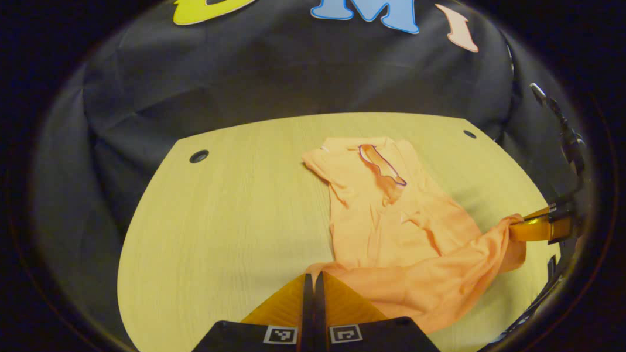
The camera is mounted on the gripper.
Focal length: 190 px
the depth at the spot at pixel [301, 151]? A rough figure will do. Estimated at 17 inches.
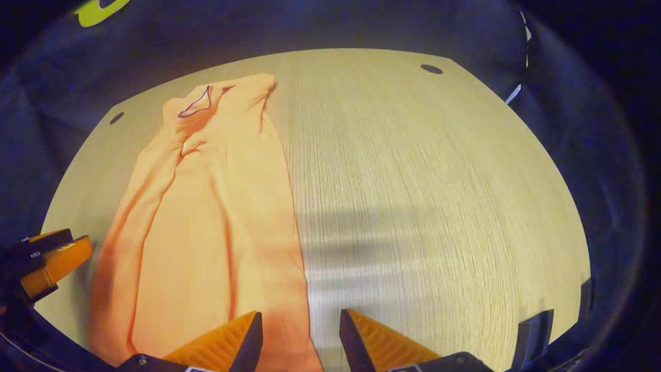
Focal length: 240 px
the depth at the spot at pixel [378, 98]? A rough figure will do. Estimated at 13 inches.
